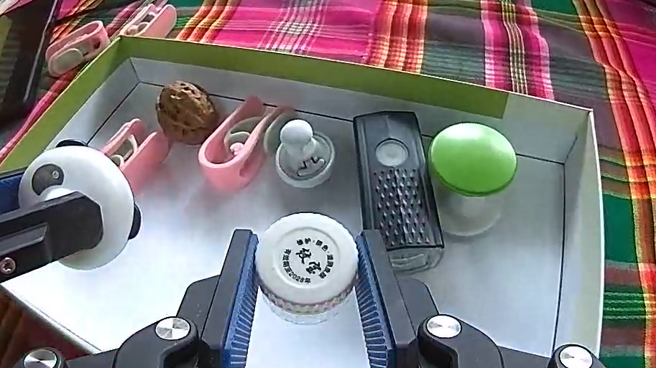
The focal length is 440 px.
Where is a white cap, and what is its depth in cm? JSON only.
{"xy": [306, 255], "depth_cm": 10.9}
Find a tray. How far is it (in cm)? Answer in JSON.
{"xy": [526, 281], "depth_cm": 14.4}
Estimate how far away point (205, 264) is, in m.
0.17
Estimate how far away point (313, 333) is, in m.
0.14
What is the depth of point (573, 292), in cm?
12.6
